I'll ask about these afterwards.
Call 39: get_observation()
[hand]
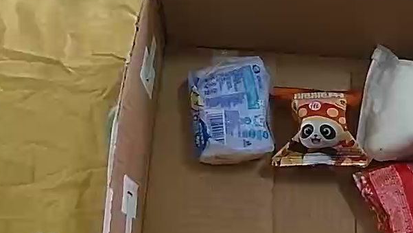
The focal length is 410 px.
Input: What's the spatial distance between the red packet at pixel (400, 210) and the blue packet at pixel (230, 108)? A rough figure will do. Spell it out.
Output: Eighteen centimetres
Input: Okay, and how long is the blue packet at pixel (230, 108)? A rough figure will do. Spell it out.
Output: Ten centimetres
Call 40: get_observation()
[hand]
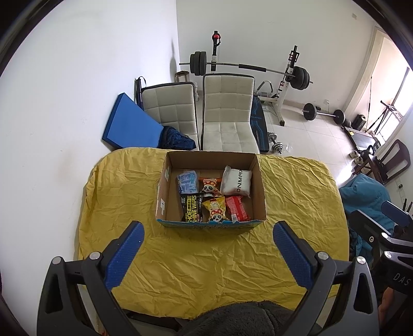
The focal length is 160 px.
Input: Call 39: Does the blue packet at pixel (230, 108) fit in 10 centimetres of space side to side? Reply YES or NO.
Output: YES
